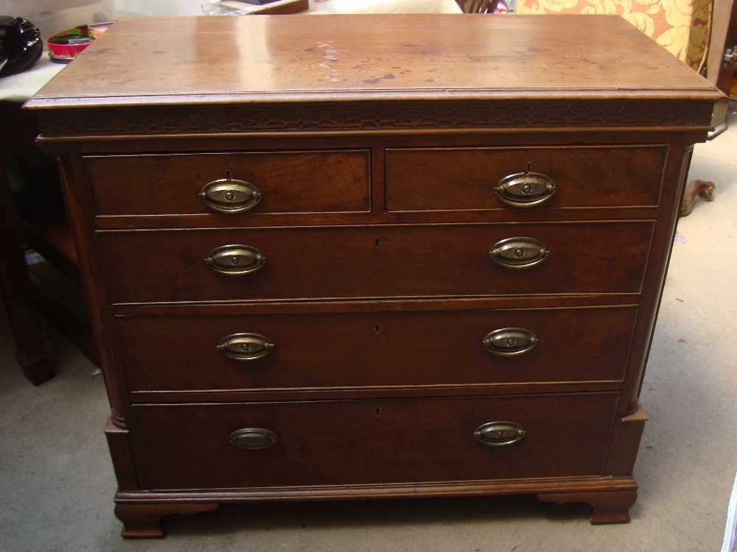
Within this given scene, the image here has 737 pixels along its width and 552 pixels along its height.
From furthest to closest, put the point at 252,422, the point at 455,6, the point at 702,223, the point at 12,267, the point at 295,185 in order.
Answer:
1. the point at 702,223
2. the point at 455,6
3. the point at 12,267
4. the point at 252,422
5. the point at 295,185

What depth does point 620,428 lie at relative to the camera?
1.42 m

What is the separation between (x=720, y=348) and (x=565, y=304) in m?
0.98

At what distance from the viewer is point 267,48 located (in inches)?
52.1

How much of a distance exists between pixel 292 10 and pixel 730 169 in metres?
2.07

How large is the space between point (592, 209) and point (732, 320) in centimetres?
119

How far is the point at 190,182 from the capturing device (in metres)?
1.16

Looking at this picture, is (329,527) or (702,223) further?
(702,223)

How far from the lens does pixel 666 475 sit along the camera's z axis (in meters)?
1.64

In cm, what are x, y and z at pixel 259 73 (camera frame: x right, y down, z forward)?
(-18, -34, 119)

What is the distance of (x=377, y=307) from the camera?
4.21 ft

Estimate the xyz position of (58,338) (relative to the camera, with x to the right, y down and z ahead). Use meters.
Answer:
(-0.91, 0.18, 2.09)

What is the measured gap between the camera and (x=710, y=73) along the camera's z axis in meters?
2.30

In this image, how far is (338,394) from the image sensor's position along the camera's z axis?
137 centimetres

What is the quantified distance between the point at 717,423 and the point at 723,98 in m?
0.96

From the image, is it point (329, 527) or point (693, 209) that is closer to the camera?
point (329, 527)

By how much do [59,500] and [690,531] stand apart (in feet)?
4.46

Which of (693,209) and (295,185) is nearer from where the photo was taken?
(295,185)

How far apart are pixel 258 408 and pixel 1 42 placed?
1.01m

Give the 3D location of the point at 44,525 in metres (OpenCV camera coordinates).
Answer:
(-0.68, 0.53, 1.50)

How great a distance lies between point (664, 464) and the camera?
5.45 ft

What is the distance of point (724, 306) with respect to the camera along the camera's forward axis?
86.4 inches

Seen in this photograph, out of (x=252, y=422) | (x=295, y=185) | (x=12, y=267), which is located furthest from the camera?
(x=12, y=267)
